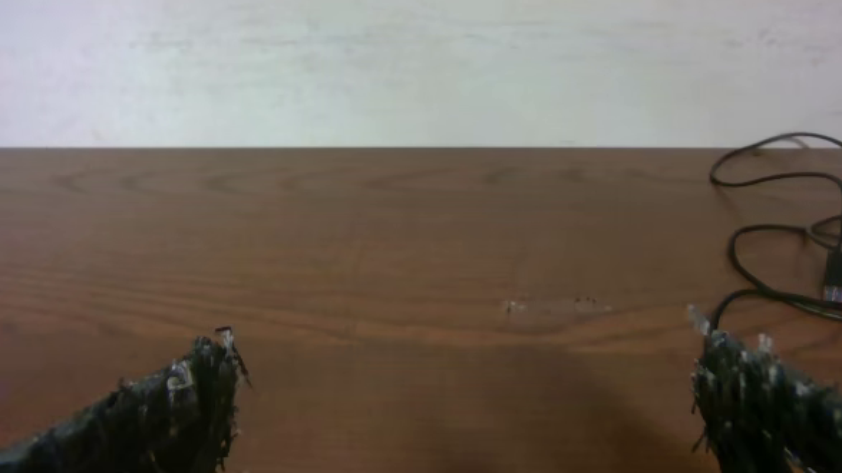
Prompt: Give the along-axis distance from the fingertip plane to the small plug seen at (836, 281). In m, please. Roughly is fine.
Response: 0.24 m

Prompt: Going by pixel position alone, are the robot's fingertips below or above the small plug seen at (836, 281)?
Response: below

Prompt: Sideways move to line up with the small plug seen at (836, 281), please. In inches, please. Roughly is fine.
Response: right 12 in

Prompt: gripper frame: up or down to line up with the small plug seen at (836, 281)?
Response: down

